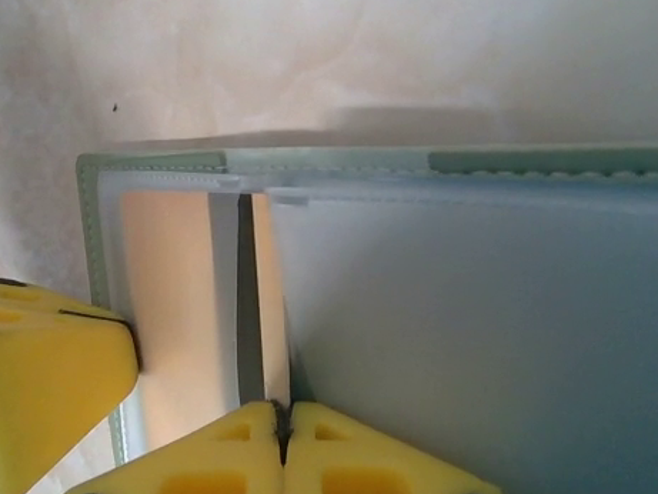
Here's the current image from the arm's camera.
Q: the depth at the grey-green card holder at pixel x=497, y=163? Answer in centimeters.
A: 7 cm
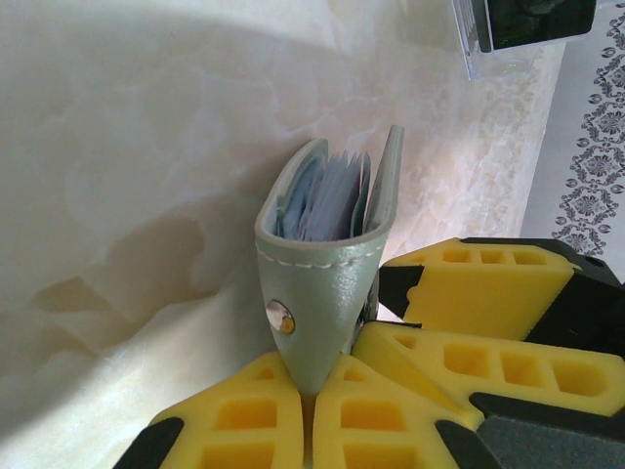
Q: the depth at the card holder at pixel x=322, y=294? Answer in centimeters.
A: 7 cm
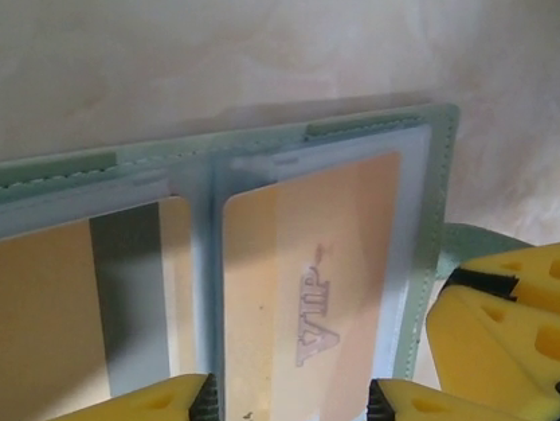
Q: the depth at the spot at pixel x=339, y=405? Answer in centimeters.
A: 16 cm
